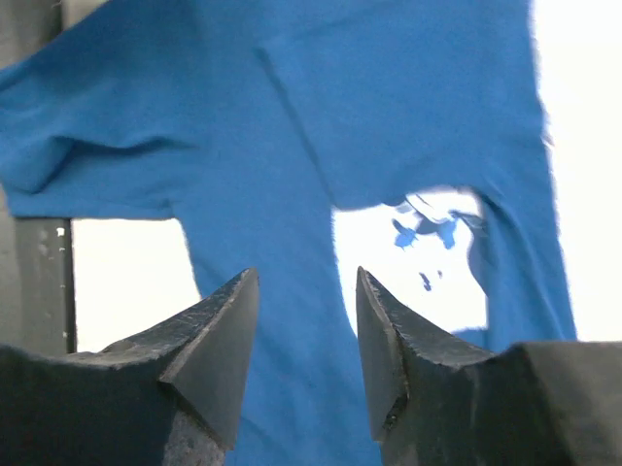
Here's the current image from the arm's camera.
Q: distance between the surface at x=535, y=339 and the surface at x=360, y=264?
16.5 centimetres.
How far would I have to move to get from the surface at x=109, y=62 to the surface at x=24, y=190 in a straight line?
11.9 centimetres.
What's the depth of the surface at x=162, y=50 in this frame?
31.0 centimetres.
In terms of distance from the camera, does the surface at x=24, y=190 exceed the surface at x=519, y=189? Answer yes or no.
No.
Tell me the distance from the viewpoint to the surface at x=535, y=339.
32.5 centimetres.
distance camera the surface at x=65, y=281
29.2 centimetres.
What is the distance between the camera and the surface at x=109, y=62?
30.1 centimetres.
